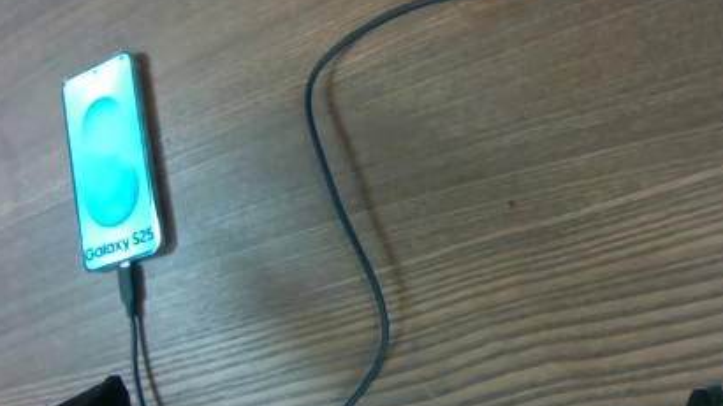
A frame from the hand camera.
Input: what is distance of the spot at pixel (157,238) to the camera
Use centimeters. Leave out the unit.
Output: 38.5
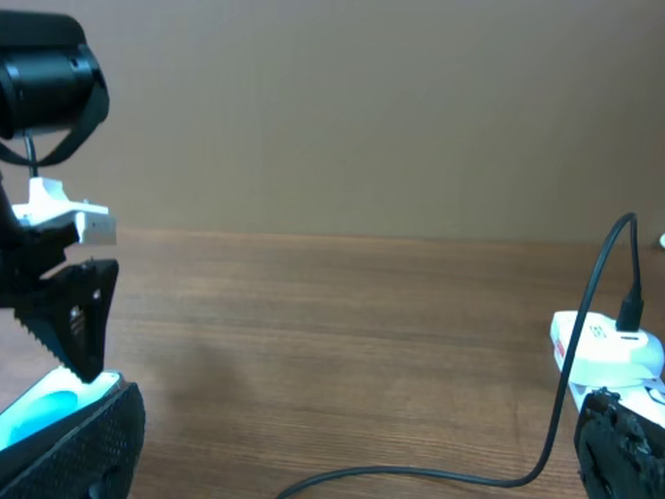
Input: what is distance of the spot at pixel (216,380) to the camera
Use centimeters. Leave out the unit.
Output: 38.8
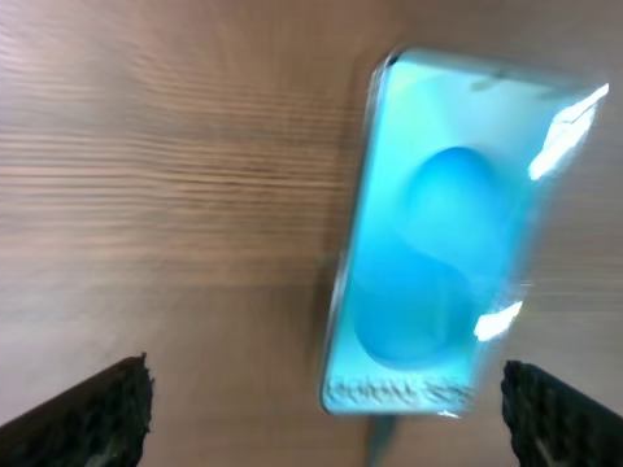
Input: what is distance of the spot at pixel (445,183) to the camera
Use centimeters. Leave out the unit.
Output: 15.0
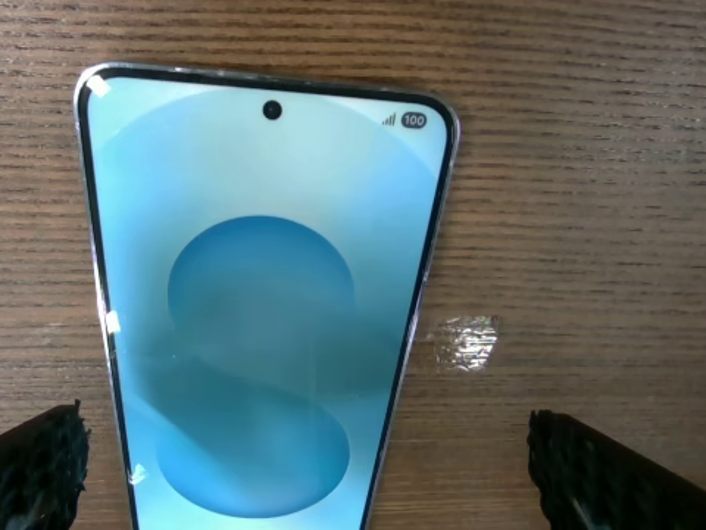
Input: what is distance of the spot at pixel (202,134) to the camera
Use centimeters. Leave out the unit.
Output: 8.9
